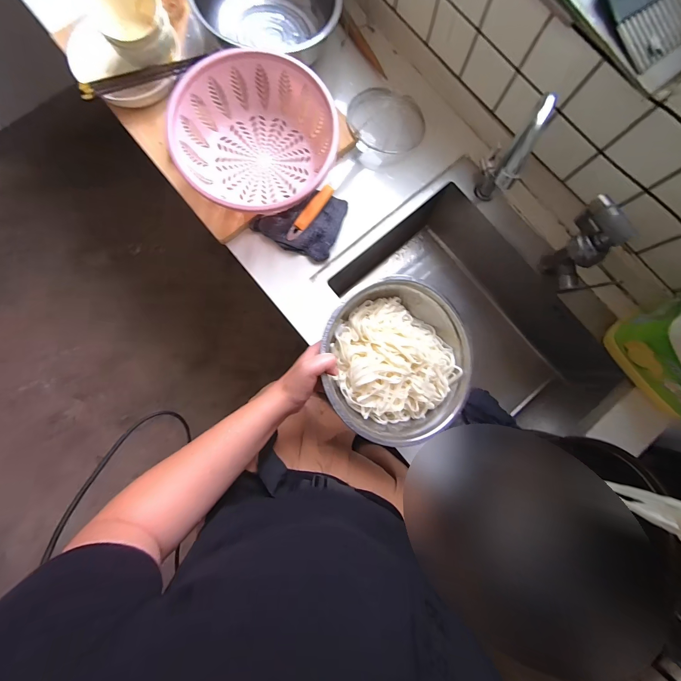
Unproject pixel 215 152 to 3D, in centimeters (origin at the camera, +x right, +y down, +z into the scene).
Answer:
(-25.0, -37.8, 64.9)

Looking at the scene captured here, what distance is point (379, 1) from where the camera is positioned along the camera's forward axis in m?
0.678

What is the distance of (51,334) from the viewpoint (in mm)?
1467

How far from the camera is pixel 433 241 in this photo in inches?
35.06

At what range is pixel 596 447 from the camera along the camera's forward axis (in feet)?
1.817

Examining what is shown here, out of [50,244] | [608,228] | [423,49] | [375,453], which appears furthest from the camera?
[50,244]

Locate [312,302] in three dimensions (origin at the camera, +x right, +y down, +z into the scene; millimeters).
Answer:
(-57, -80, 677)

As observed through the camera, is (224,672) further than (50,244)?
No

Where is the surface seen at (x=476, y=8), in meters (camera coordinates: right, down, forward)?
(0.237, -0.579, 0.554)

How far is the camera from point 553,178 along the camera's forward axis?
671mm

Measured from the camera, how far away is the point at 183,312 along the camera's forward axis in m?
1.526

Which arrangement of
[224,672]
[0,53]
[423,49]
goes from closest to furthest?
[224,672] < [423,49] < [0,53]

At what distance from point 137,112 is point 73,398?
1.343 metres

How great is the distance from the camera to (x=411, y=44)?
0.699 metres

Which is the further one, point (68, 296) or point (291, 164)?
point (68, 296)

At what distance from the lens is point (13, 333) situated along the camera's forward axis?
56.83 inches

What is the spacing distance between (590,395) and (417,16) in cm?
88.3

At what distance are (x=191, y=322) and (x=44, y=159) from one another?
918 mm

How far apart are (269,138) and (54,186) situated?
1.389m

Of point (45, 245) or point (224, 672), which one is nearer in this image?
point (224, 672)

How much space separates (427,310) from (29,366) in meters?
1.770

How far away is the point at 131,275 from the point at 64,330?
14.77 inches

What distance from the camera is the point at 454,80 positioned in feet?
2.256
